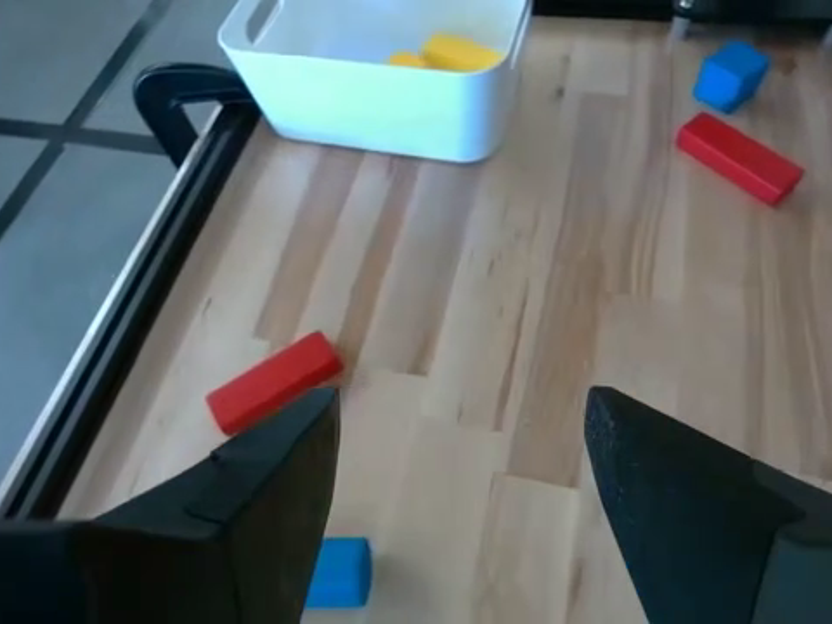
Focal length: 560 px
(1) Camera's view: is rightward or leftward the way to push the blue block at pixel x=735, y=68 so it ends up touching the yellow block at pixel x=455, y=52?
Solution: Leftward.
(2) Dragging a cursor across the photo from the left edge to the right edge, which would it pass first, the blue block at pixel x=735, y=68 or the yellow block at pixel x=455, y=52?
Solution: The yellow block.
